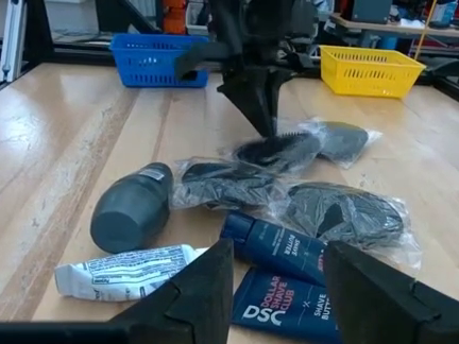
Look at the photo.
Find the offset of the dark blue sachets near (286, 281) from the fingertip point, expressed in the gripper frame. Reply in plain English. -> The end effector reaches the dark blue sachets near (286, 281) with its fingertips after moving 0.015 meters right, 0.070 meters down and 0.086 meters forward.
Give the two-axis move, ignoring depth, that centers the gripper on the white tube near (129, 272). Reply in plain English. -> The gripper is lined up with the white tube near (129, 272) once it moves 0.077 meters left and 0.057 meters down.
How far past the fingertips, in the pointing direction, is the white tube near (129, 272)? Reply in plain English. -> Along the tool axis, the white tube near (129, 272) sits beyond the tool tip by 0.076 meters.
